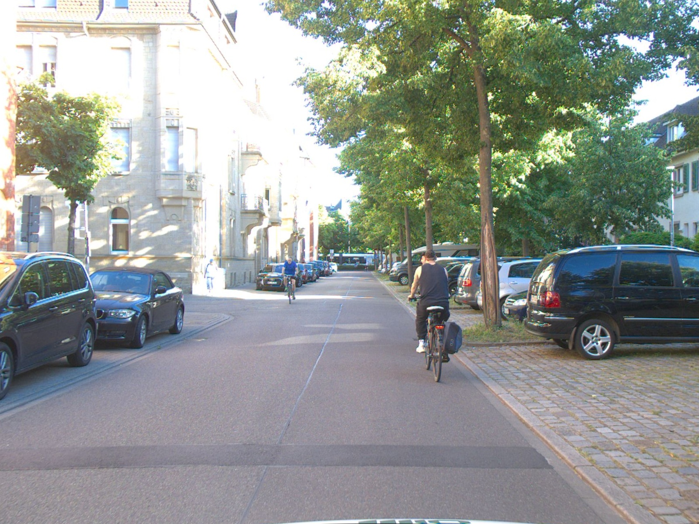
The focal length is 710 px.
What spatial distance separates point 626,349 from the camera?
479 inches

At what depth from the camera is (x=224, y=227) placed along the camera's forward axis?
130 ft

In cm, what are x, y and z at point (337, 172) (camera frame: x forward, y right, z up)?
(4025, -69, 486)

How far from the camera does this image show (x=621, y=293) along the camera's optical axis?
11.1 metres

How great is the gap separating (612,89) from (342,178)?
29.2 metres

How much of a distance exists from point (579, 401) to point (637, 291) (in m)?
4.06

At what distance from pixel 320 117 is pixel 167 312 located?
5.25 m

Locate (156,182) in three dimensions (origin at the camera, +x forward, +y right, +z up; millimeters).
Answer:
(33040, -8952, 3499)

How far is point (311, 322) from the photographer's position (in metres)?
18.7

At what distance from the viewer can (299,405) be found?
25.3 ft

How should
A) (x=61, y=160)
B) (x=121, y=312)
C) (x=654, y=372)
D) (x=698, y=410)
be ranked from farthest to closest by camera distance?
(x=61, y=160), (x=121, y=312), (x=654, y=372), (x=698, y=410)

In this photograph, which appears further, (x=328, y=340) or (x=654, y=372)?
(x=328, y=340)

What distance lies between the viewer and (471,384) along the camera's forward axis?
9221 millimetres

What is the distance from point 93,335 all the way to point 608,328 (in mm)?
8181

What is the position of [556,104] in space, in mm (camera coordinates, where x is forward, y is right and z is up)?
(13577, 4040, 2926)

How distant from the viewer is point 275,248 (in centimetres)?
6461

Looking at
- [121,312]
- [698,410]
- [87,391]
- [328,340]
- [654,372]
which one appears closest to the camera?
[698,410]

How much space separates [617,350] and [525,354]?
1623 mm

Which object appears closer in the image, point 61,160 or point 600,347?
point 600,347

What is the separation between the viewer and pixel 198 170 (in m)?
33.2

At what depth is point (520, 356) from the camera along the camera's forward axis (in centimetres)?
1166

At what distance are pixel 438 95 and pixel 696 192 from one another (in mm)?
23710

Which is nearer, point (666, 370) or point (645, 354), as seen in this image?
point (666, 370)
